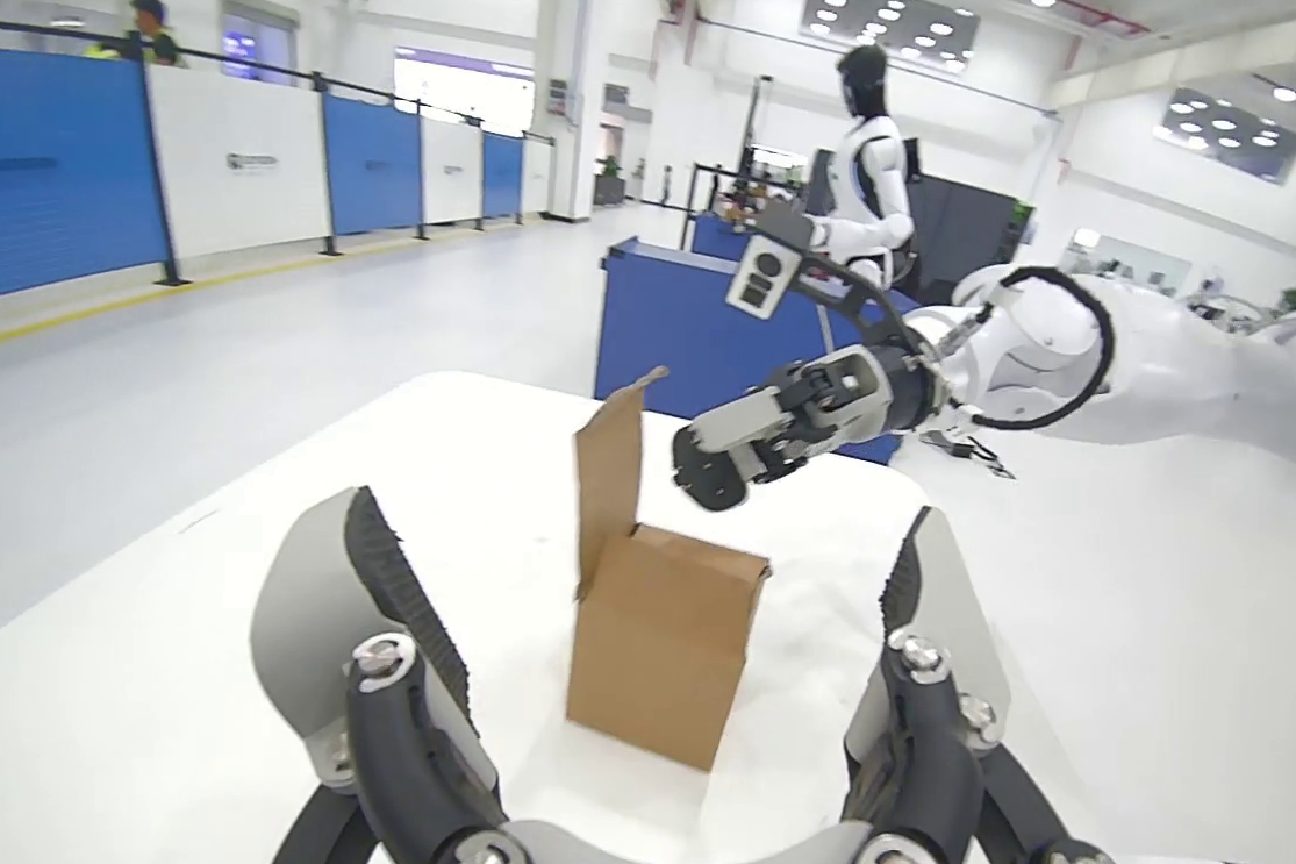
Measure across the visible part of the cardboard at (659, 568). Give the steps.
Actual size ≈ 8.9 cm
Edges: (580, 566), (769, 572)
Size in the image = √((769 − 580)² + (572 − 566)²) = 189 px
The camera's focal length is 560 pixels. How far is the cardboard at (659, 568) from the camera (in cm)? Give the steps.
Depth = focal length × actual size / size in the image = 560 × 8.9 / 189 = 26.4 cm
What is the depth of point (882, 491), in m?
0.613
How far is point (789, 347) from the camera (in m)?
1.026
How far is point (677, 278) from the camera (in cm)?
97.5
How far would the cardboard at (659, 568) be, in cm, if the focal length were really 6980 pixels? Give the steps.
Depth = focal length × actual size / size in the image = 6980 × 8.9 / 189 = 328.7 cm
